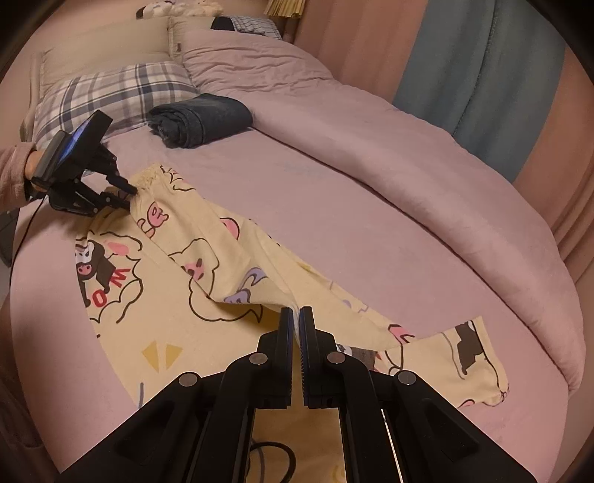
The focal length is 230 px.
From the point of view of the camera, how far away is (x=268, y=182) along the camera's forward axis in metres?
0.416

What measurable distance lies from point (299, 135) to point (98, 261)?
0.501 meters

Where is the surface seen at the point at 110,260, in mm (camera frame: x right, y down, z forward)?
(-240, 8, 231)

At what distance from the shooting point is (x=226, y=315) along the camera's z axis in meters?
0.228

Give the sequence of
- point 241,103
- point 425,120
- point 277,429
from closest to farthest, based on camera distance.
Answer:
point 277,429
point 241,103
point 425,120

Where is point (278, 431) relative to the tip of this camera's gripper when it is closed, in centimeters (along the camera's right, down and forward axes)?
(-1.6, 12.2, 3.5)

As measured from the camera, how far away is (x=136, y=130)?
0.518 meters

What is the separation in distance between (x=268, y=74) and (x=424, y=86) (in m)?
0.795

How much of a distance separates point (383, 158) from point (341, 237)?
240 mm

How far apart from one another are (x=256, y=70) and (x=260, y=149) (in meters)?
0.575

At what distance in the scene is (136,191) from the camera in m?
0.298

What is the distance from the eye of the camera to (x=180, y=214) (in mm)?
287

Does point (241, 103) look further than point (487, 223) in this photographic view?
Yes

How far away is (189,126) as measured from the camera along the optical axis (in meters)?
0.426

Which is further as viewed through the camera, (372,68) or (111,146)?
(372,68)

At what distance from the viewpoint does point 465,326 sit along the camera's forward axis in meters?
0.281

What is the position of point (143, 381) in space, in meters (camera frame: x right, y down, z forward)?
(-0.145, 0.121, 0.161)

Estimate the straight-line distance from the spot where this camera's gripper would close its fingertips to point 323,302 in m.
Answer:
0.130

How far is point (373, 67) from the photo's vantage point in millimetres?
954

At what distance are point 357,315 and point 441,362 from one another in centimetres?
14.0

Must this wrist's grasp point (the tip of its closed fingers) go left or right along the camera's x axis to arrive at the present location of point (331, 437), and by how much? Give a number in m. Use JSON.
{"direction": "right", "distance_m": 0.033}

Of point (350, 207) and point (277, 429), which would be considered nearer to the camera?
point (277, 429)

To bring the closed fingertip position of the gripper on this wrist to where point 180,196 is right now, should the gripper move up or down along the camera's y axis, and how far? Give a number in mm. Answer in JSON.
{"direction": "up", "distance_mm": 122}

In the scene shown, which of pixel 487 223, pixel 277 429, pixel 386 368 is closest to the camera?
pixel 277 429

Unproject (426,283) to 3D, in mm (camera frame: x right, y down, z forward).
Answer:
(208, 46, 326)

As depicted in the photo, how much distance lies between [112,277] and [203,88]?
78.0cm

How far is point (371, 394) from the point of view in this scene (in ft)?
0.209
